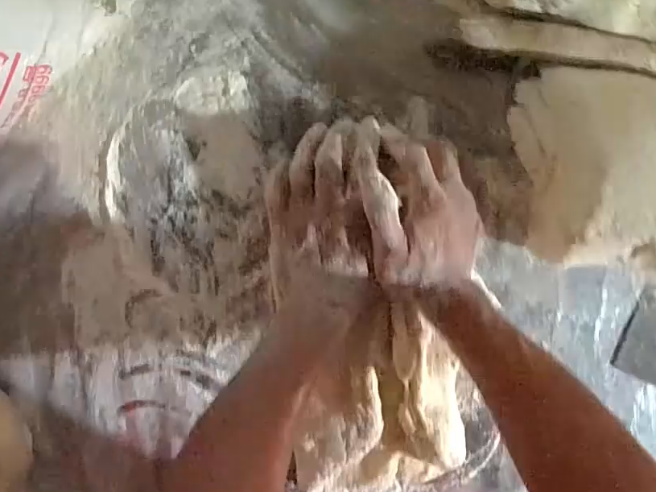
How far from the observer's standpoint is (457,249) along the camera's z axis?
0.39 metres

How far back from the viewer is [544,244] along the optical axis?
40.6 cm

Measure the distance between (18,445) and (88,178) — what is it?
28.4cm

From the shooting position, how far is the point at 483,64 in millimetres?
419

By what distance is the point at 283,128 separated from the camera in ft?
1.39

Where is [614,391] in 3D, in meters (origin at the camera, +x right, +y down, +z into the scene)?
(0.318, 0.155, 0.466)

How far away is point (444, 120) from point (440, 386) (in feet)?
0.79

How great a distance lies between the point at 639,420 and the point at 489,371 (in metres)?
0.30

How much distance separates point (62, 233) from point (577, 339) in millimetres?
523

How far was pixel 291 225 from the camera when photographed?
1.297 ft

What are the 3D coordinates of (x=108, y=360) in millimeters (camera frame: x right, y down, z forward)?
(-216, 104, 438)

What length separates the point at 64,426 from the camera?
0.44 meters

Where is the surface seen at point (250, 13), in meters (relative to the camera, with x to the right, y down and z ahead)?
(-0.074, -0.212, 0.411)

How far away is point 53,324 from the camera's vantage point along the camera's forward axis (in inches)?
16.85

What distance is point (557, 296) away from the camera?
0.45 m

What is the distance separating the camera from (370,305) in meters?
0.41
